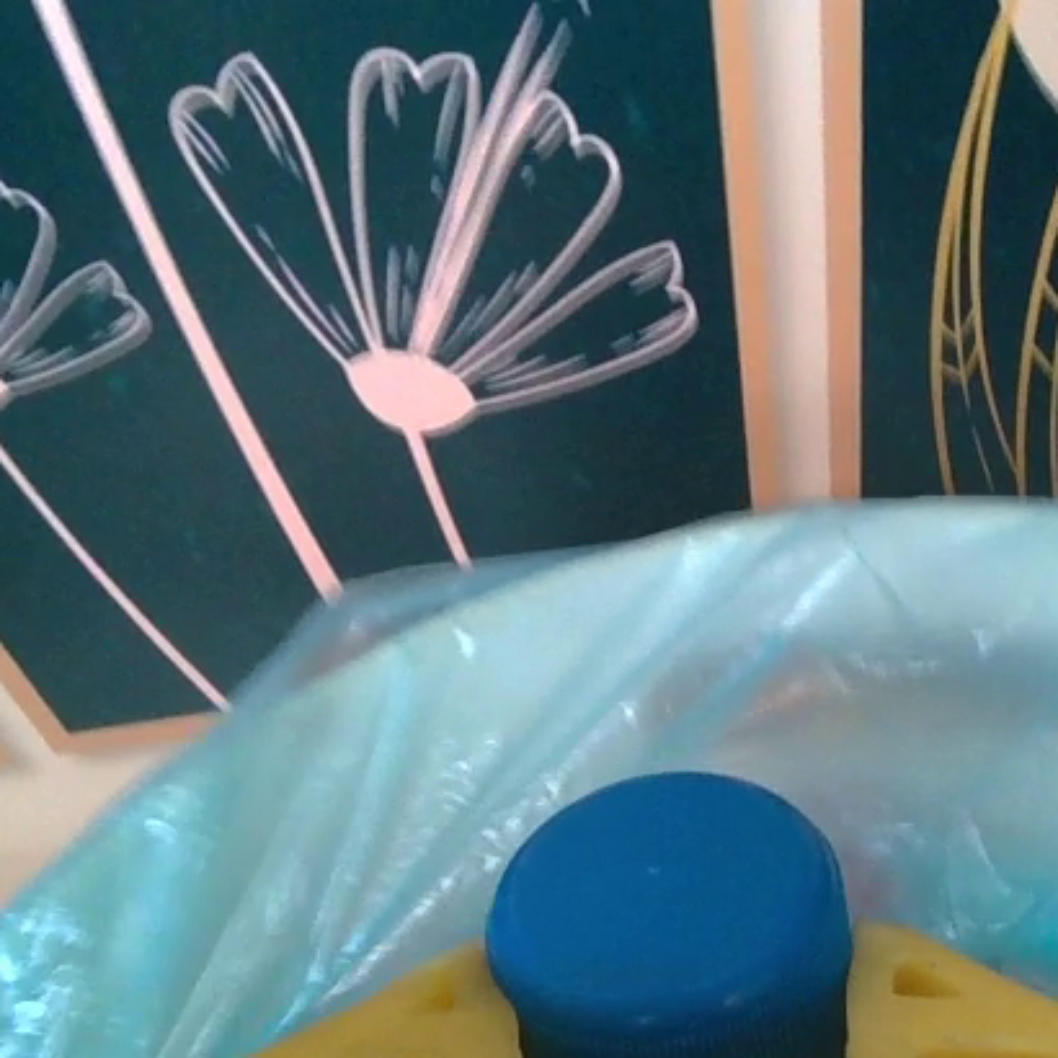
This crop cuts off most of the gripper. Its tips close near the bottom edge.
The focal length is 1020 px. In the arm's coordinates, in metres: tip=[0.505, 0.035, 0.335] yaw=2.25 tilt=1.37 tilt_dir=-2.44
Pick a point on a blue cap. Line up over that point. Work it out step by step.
Blue cap: at (669, 922)
Where the gripper would land: (682, 1006)
Offset right in the image ≈ 0.001 m
Offset up in the image ≈ -0.006 m, after correcting for the viewing angle (in raw pixels, the point is above the landing spot)
Image right, in the arm's axes = (cos(yaw), sin(yaw)) = (cos(2.25), sin(2.25)) = (-0.628, 0.778)
Image up, in the arm's axes = (-sin(yaw), cos(yaw)) = (-0.778, -0.628)
Move = offset right × image right + offset up × image up = 0.001 × (-0.628, 0.778) + (-0.006) × (-0.778, -0.628) = (0.004, 0.005) m
New position = tip + move = (0.505, 0.035) + (0.004, 0.005) = (0.509, 0.040) m
Length of the move = √(0.004² + 0.005²) = 0.006 m
Already lined up (within 0.02 m)? 0.006 < 0.02, so yes
